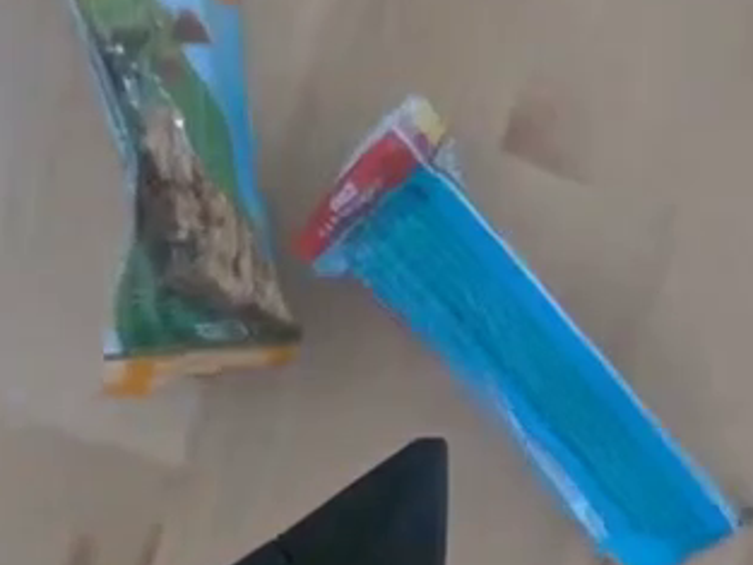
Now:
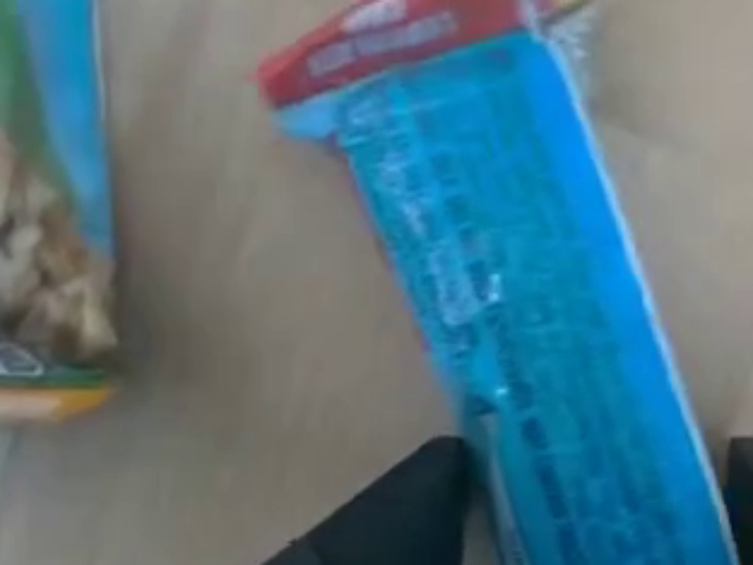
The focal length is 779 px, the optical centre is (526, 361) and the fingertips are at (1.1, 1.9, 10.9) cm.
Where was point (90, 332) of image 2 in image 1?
[281, 315]
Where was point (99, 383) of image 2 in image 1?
[287, 343]
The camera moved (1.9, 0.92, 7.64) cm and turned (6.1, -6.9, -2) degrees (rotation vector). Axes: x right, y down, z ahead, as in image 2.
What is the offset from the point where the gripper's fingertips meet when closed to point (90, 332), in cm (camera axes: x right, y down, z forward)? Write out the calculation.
Same point in image 1: (281, 315)
Lens distortion: small
With the camera's turn undone = (281, 315) rotated by (-6.1, 6.9, 2) degrees = (381, 392)
Disparity in x = 381 − 90 = 291 px
Pixels from centre = 381 − 526 = -145 px
Depth = (focal length × move right − pixels from centre × move ahead) / disparity = (779 × 1.9 − (-145) × 7.64) / 291 = (1480.1 − (-1107.8)) / 291 = 2587.9 / 291 = 8.9 cm
Right of the camera = (x − centre x) × depth / focal length = (90 − 526) × 8.9 / 779 = -5.0 cm
Down from the camera = (y − centre y) × depth / focal length = (332 − 361) × 8.9 / 779 = -0.3 cm
Offset = (right, down, depth) − fingertips = (-5.0, -0.3, 8.9) − (1.1, 1.9, 10.9) = (-6.1, -2.2, -2.0) cm
If I closed now, would that point be between the fingertips? no
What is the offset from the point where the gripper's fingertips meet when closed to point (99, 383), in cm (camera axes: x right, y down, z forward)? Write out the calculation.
Same point in image 1: (287, 343)
Lens distortion: small
With the camera's turn undone = (287, 343) rotated by (-6.1, 6.9, 2) degrees = (385, 419)
Disparity in x = 385 − 99 = 286 px
Pixels from centre = 385 − 526 = -141 px
Depth = (focal length × move right − pixels from centre × move ahead) / disparity = (779 × 1.9 − (-141) × 7.64) / 286 = (1480.1 − (-1077.24)) / 286 = 2557.34 / 286 = 8.9 cm
Right of the camera = (x − centre x) × depth / focal length = (99 − 526) × 8.9 / 779 = -4.9 cm
Down from the camera = (y − centre y) × depth / focal length = (383 − 361) × 8.9 / 779 = 0.3 cm
Offset = (right, down, depth) − fingertips = (-4.9, 0.3, 8.9) − (1.1, 1.9, 10.9) = (-6.0, -1.6, -2.0) cm
If I closed now, would that point be between the fingertips? no
